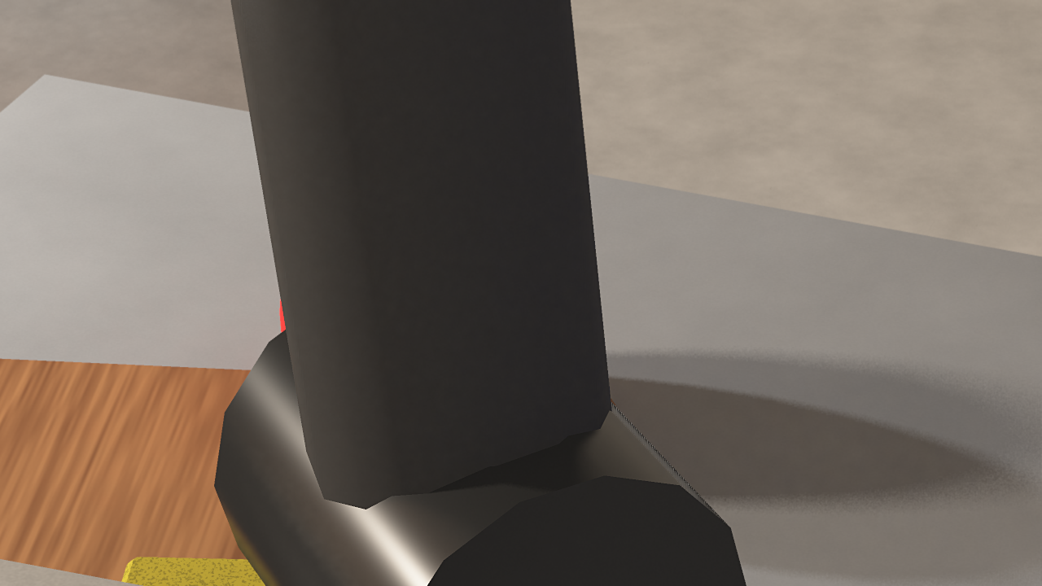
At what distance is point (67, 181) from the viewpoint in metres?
1.065

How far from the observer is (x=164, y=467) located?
0.917 meters

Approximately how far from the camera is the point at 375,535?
24.31 inches

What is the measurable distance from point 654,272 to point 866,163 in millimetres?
1381

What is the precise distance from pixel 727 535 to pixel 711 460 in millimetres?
285

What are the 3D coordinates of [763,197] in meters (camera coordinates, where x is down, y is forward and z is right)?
(-0.070, 2.328, 0.178)

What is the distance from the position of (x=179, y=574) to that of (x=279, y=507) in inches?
7.40

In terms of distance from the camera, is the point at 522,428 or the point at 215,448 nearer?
the point at 522,428

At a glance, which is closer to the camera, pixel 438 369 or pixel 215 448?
pixel 438 369

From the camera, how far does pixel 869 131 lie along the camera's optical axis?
94.84 inches

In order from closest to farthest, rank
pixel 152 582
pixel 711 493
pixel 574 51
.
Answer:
1. pixel 574 51
2. pixel 152 582
3. pixel 711 493

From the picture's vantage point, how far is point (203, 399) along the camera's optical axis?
948 mm

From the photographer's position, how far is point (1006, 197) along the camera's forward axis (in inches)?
91.26

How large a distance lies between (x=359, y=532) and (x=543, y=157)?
8.8 centimetres

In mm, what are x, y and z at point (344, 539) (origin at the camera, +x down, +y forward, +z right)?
(48, 624, -35)

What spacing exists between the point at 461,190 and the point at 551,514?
2.74 inches

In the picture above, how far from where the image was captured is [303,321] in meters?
0.608

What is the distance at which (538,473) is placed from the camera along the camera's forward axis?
0.609 m

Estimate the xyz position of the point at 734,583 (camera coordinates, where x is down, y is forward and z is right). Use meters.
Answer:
(0.058, 0.637, 0.043)

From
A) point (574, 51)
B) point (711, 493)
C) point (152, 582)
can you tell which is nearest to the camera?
point (574, 51)

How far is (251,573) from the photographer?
82.8 cm

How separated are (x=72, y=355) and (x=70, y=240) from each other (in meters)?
0.070
